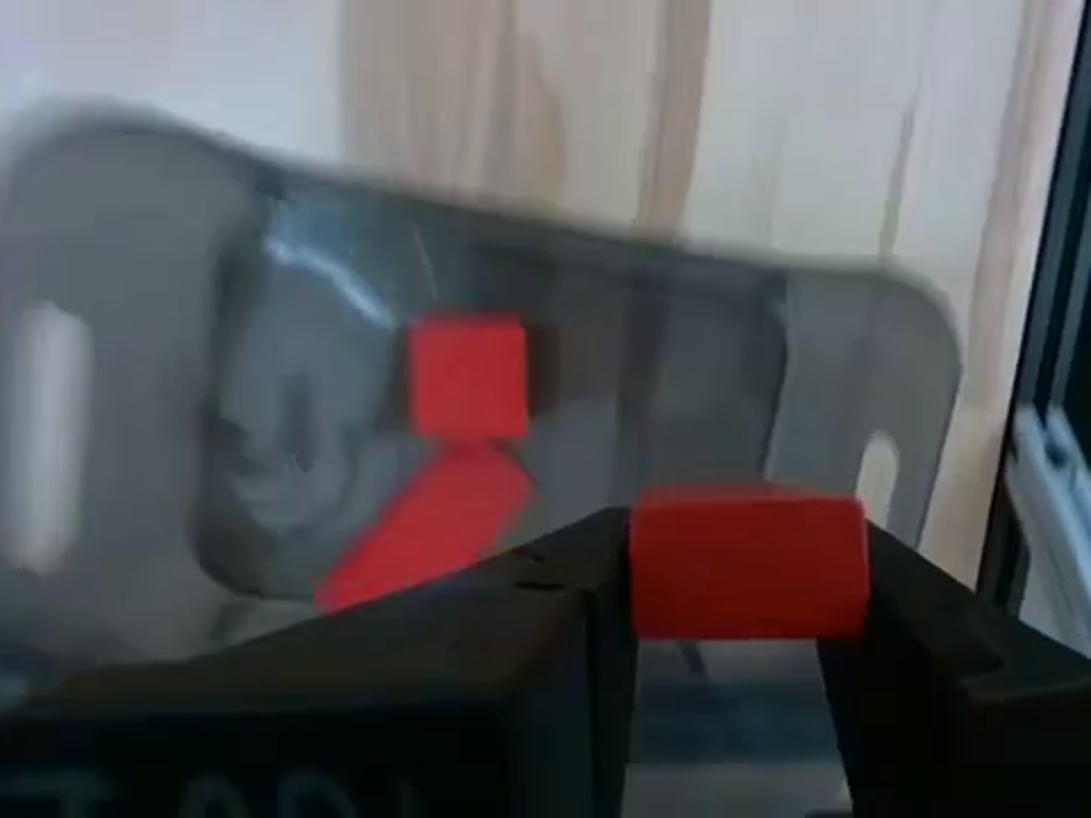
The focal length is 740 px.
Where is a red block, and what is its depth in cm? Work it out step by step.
Pixel: (748, 560)
Opposite edges: (630, 564), (869, 564)
Size in the image = 869 - 630 = 239 px
Actual size ~ 2.7 cm
Depth = focal length * actual size / size in the image = 740 * 2.7 / 239 = 8.4 cm
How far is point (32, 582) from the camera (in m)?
0.215
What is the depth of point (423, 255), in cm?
21.8
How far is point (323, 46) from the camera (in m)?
0.203
